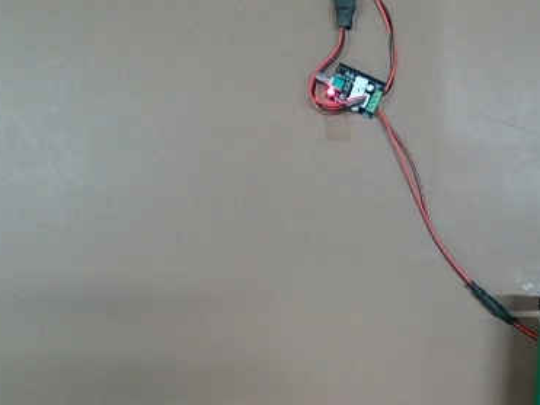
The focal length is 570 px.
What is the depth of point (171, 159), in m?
0.547
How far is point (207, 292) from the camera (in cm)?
56.5
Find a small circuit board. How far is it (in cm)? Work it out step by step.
Location: (348, 82)
Edges: (331, 79), (378, 101)
Apparent span = √((378 - 331)² + (101 - 79)²) = 52 px
True span ≈ 4.9 cm
Depth = focal length · true span / apparent span = 570 · 4.9 / 52 = 53.7 cm
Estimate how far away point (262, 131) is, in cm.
54.3
